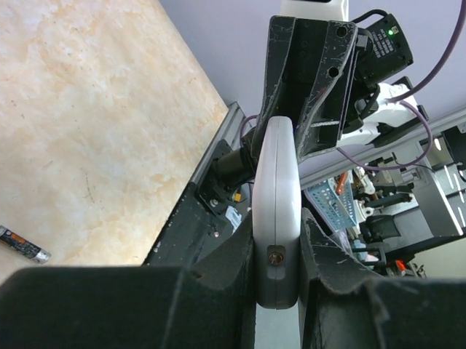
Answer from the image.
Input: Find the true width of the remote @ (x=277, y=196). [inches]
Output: 0.6 in
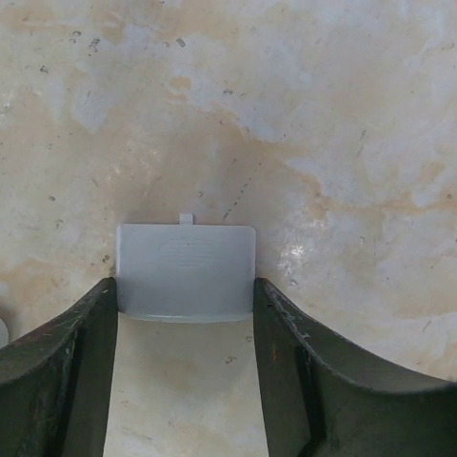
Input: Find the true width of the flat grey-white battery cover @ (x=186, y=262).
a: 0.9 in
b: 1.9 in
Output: b
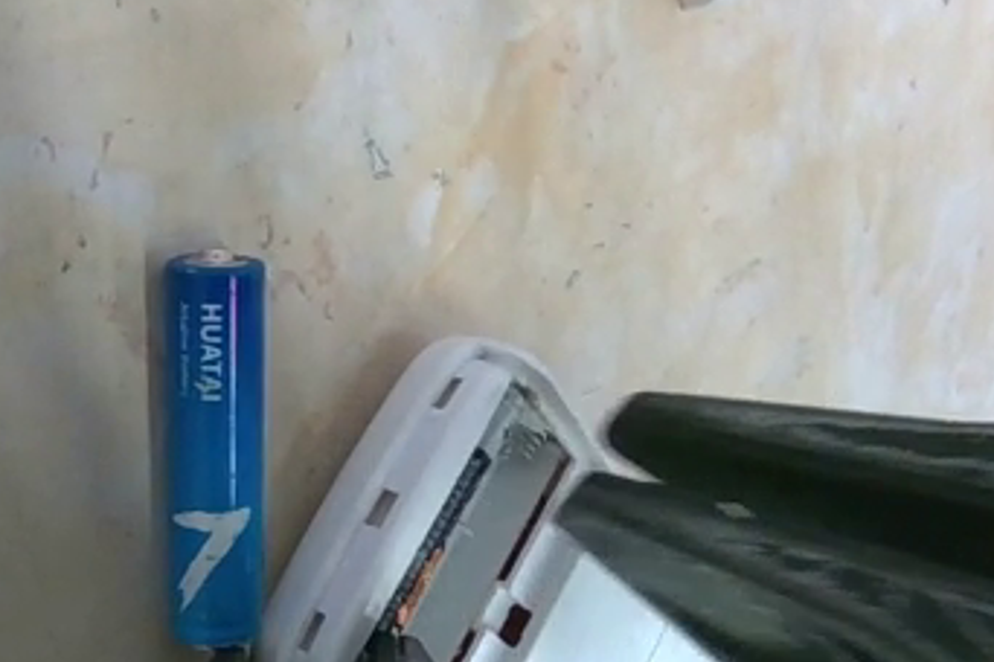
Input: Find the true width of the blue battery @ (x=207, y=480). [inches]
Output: 0.4 in
